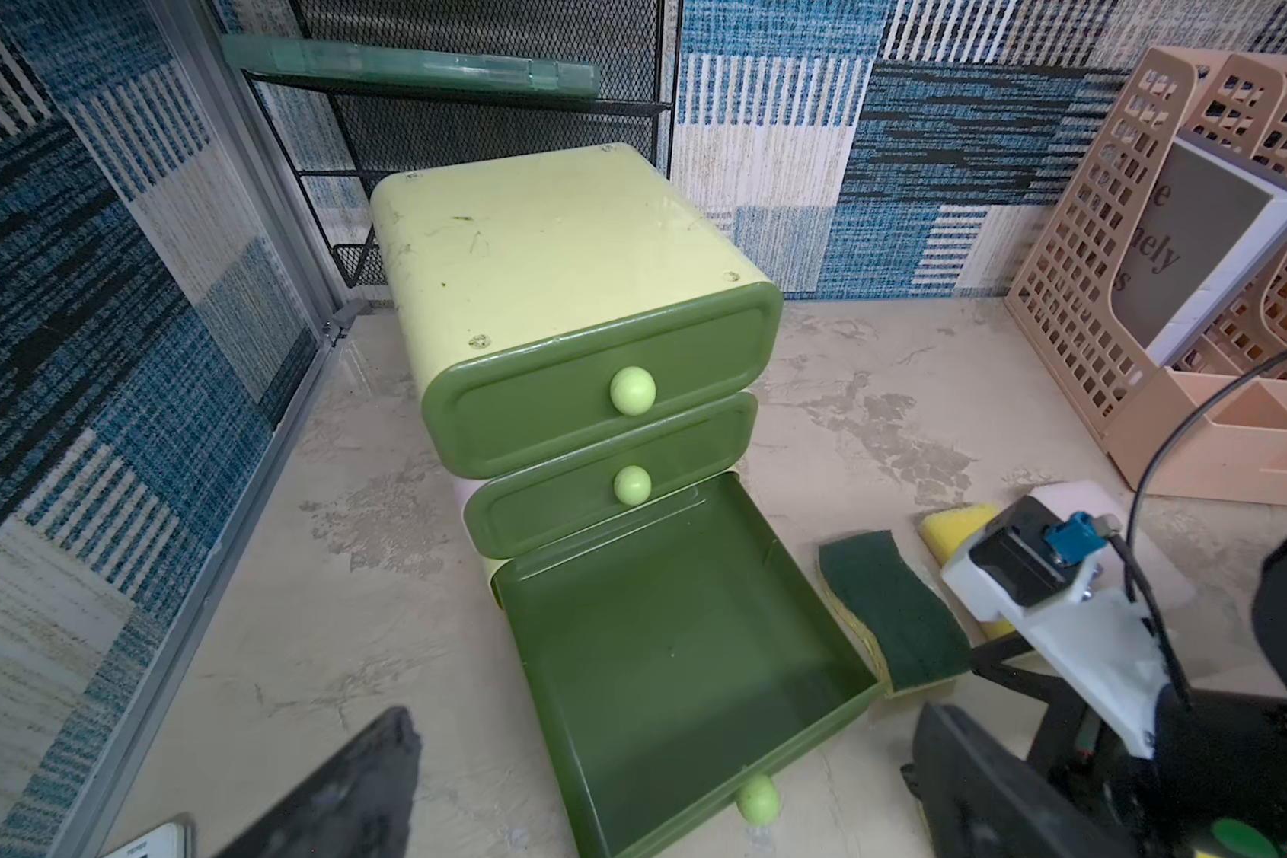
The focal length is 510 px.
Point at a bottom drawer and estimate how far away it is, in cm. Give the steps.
Position in the image: (695, 671)
Opposite edges: (543, 733), (795, 564)
Size in pixels = sqrt((795 - 543)^2 + (733 - 564)^2) = 303 px
Real size ≈ 20.9 cm
Depth = focal length * real size / size in pixels = 510 * 20.9 / 303 = 35.2 cm
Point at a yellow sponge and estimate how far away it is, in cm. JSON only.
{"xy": [944, 531], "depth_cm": 43.9}
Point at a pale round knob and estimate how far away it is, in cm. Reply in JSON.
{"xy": [634, 388], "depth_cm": 27.1}
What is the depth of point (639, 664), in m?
0.36
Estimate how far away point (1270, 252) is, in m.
0.44
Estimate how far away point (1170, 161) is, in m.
0.48
